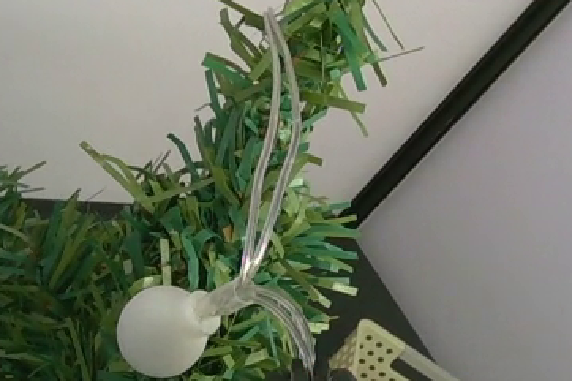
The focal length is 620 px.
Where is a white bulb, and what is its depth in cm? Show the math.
Location: (163, 332)
Endpoints: (168, 286), (168, 377)
Size in pixels = 377 - 286 = 91 px
Actual size ≈ 1.7 cm
Distance from the camera = focal length × actual size / size in pixels = 620 × 1.7 / 91 = 11.6 cm
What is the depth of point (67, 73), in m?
0.561
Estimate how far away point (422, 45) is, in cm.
80.0
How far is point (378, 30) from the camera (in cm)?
73.2
